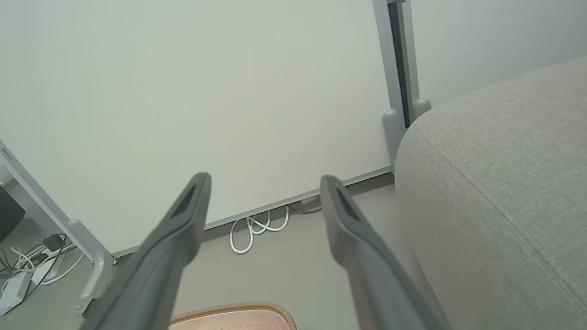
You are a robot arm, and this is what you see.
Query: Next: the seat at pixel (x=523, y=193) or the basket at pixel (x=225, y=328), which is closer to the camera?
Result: It's the seat.
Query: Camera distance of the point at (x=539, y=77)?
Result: Looks like 39cm.
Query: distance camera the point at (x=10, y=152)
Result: 64cm, roughly.
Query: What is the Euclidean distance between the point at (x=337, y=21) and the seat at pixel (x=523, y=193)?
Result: I'd say 49cm.
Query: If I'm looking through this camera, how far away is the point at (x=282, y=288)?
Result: Looks like 66cm.
